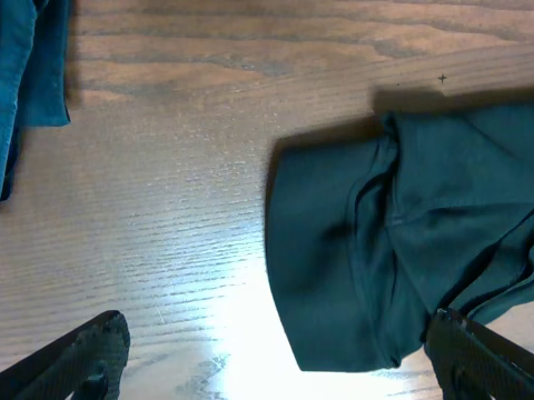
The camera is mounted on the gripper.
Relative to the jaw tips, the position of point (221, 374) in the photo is lower.
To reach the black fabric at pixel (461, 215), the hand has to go right.
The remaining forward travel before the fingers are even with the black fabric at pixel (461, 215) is 16.1 cm.
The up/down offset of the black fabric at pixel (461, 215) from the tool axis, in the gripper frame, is 5.3 cm down.
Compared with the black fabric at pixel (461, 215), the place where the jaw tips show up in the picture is lower.
